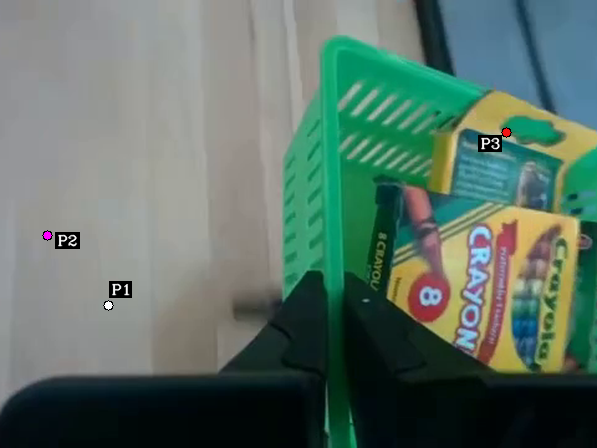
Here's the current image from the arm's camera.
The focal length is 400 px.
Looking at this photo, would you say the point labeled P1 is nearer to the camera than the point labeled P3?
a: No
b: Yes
a
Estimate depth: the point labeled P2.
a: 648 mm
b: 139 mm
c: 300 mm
c
